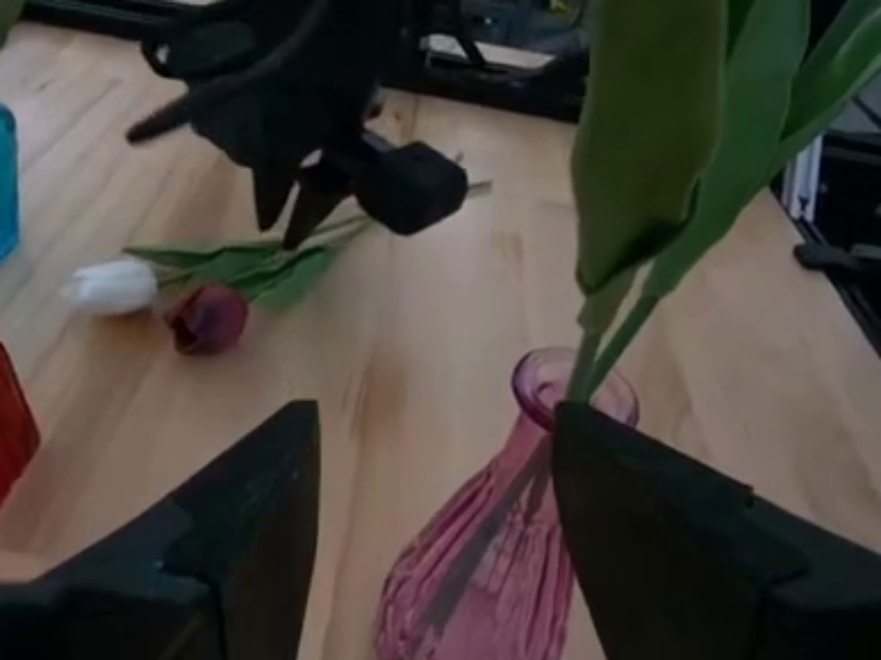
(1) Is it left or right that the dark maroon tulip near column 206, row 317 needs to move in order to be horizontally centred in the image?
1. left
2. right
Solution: 2. right
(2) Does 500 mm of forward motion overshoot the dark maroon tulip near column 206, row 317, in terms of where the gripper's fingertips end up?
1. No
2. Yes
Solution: 2. Yes
